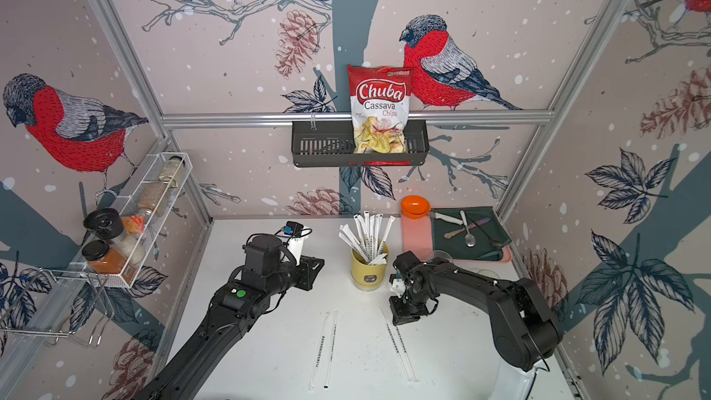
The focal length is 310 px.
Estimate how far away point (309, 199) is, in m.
1.233
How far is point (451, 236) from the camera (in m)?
1.149
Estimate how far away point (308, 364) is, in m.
0.864
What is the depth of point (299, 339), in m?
0.914
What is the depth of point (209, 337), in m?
0.481
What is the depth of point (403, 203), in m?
1.200
